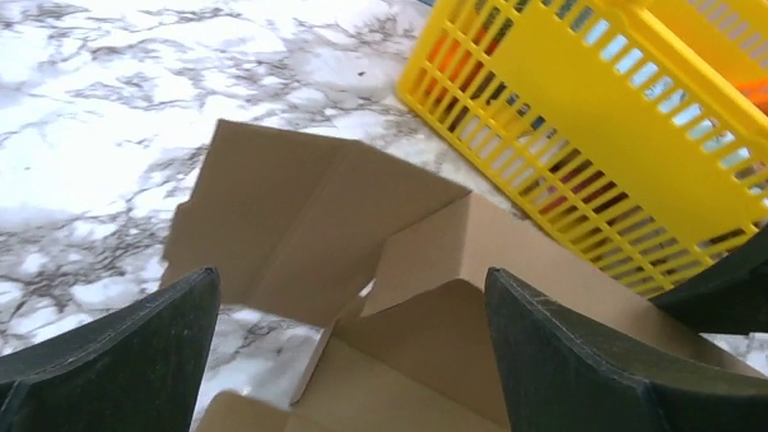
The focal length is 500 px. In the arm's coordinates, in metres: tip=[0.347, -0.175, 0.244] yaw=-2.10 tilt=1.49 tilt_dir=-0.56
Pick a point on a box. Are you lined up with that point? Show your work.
Box: at (330, 212)
Spot straight below the gripper: (217, 431)
Offset right in the image ≈ 0.019 m
Offset up in the image ≈ 0.083 m
Image right, in the arm's axes = (cos(yaw), sin(yaw)) = (cos(-2.10), sin(-2.10)) = (-0.505, -0.863)
Image up, in the arm's axes = (-sin(yaw), cos(yaw)) = (0.863, -0.505)
Move = offset right · image right + offset up · image up = 0.019 · (-0.505, -0.863) + 0.083 · (0.863, -0.505) = (0.062, -0.058) m
Target = tip + move = (0.347, -0.175) + (0.062, -0.058) = (0.409, -0.233) m
Length of the move = √(0.062² + (-0.058)²) = 0.085 m
Lined up (within 0.02 m)? 0.085 ≥ 0.02, so no
